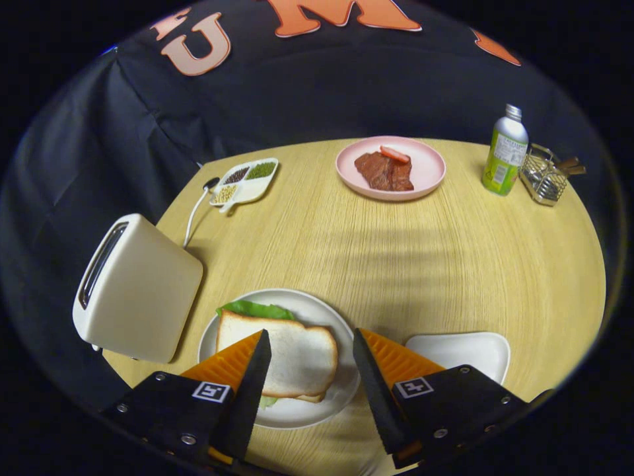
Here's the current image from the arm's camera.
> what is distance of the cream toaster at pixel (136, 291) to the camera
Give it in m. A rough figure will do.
Depth: 0.19 m.
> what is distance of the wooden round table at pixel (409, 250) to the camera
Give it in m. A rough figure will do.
Depth: 0.28 m.
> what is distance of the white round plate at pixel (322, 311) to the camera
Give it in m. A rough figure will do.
Depth: 0.23 m.
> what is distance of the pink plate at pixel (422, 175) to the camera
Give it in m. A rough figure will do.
Depth: 0.36 m.
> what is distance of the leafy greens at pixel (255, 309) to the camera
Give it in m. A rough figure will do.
Depth: 0.24 m.
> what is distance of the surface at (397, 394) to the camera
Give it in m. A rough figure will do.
Depth: 0.06 m.
